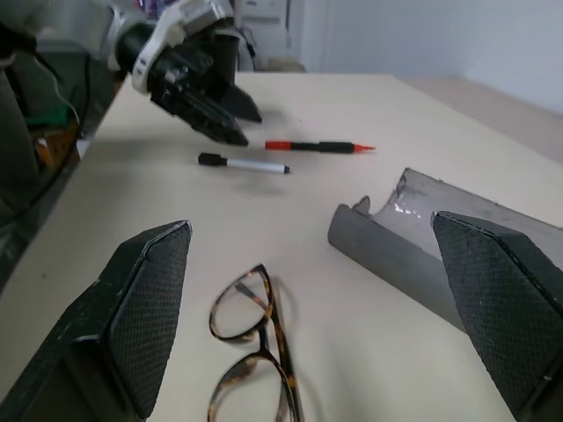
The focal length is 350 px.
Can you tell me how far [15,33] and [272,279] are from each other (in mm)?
324

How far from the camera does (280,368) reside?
0.170 m

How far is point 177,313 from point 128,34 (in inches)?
12.76

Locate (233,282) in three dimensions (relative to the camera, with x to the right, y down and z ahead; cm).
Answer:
(-3.0, 5.0, 24.1)

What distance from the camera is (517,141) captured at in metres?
0.489

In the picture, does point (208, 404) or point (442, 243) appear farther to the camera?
point (208, 404)

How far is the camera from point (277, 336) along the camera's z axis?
0.209m

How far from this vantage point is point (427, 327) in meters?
0.220

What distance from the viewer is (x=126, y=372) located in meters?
0.061

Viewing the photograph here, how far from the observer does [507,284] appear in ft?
0.228

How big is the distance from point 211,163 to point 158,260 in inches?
12.57

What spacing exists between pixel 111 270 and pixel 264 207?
258 mm

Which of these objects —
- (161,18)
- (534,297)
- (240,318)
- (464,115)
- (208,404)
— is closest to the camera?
(534,297)

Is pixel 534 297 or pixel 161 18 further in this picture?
pixel 161 18

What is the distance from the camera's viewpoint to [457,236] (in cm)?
8.7

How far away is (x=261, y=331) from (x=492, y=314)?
0.132 meters

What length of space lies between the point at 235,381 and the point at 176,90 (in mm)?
233

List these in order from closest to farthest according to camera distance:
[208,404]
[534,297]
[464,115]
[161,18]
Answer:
[534,297] < [208,404] < [161,18] < [464,115]

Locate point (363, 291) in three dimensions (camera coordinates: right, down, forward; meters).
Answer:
(0.062, 0.057, 0.244)

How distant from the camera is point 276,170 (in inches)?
14.99

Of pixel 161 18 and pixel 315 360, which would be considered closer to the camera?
pixel 315 360

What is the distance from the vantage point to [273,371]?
0.192 m

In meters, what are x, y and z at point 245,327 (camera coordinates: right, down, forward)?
(-0.019, 0.073, 0.215)
